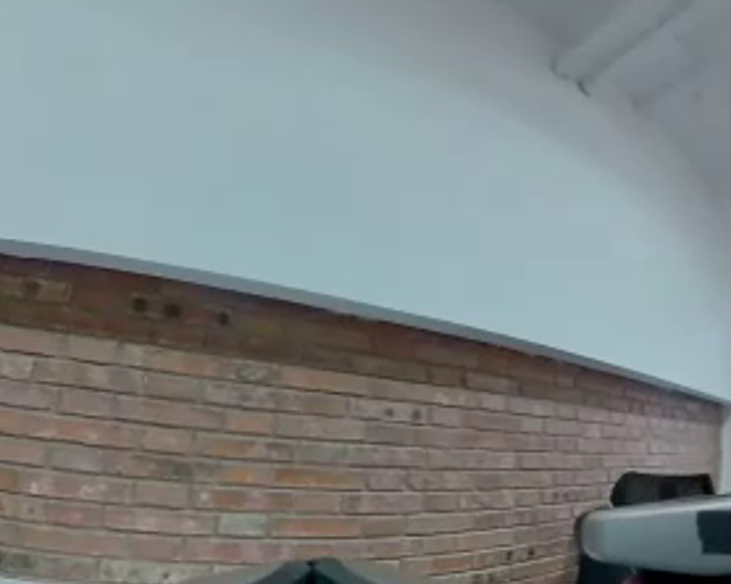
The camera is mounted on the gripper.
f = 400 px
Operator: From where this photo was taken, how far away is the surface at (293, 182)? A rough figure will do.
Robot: 89 cm
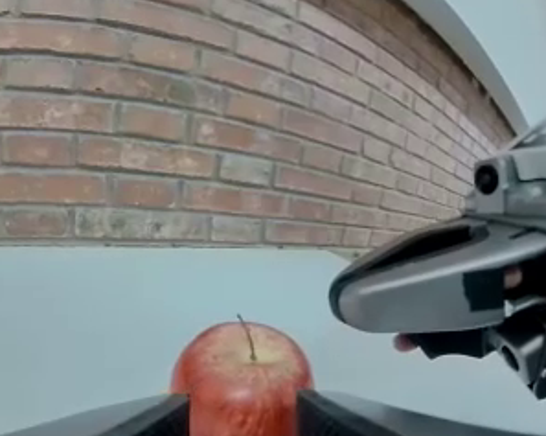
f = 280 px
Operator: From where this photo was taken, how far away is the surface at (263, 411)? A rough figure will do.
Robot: 10 cm
